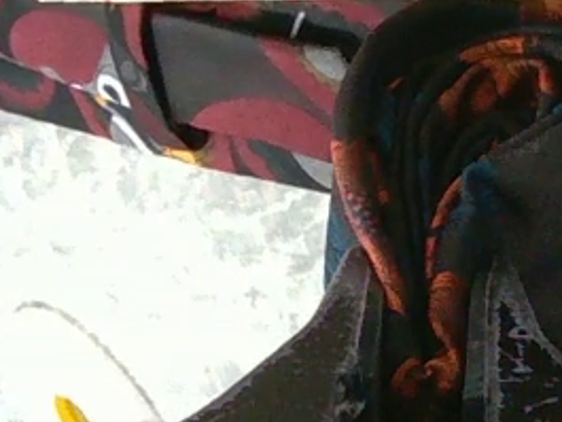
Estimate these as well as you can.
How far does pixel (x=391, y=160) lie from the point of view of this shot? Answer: The depth is 14.2 centimetres.
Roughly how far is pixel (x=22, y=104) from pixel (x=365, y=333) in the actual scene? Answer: Estimated: 25.6 centimetres.
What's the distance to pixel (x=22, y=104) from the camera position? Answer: 33.8 centimetres or so.
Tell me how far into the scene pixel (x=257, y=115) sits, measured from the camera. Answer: The camera is 23.0 centimetres from pixel (x=257, y=115).
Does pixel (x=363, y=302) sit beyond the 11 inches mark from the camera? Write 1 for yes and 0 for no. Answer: 0
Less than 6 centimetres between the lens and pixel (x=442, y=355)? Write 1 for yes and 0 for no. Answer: 0
